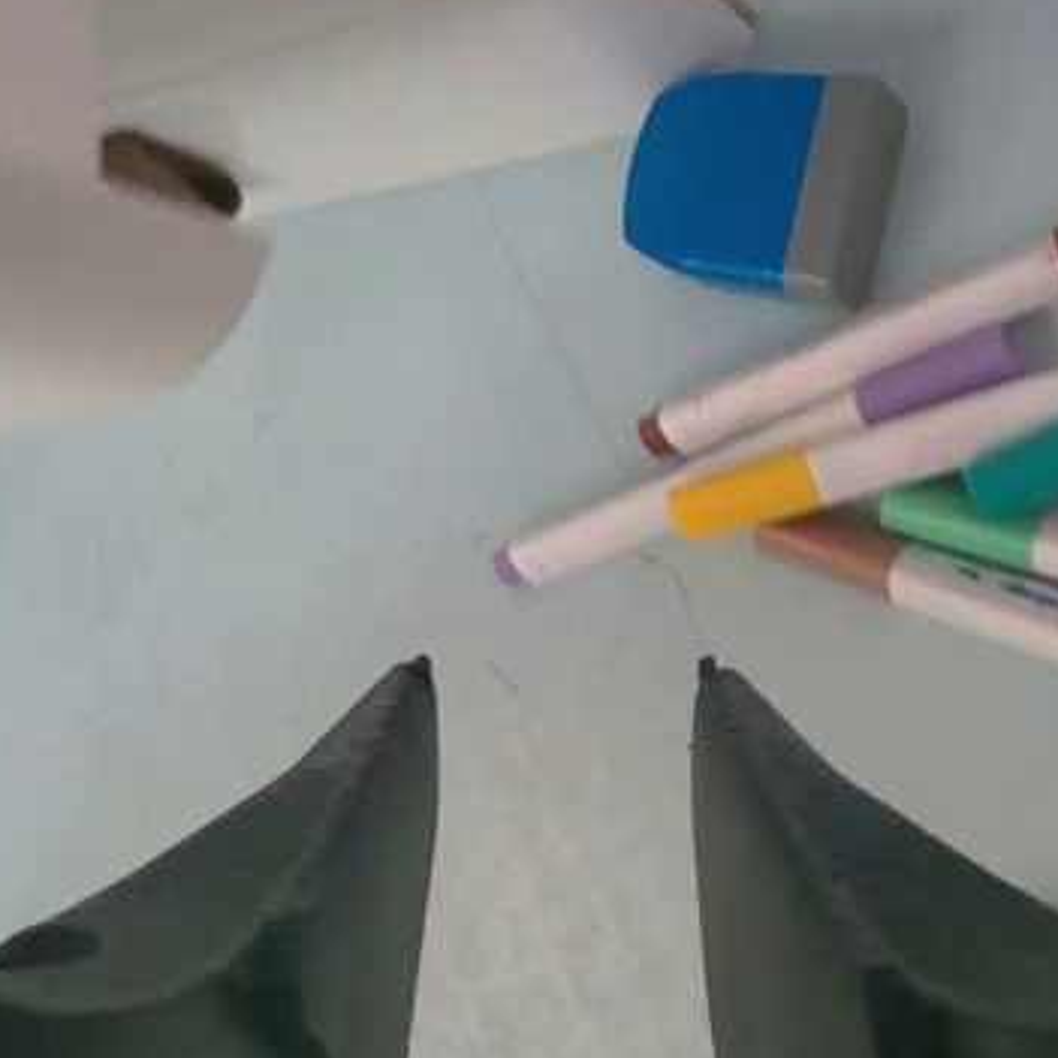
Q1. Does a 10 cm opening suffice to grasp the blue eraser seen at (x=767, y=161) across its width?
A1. yes

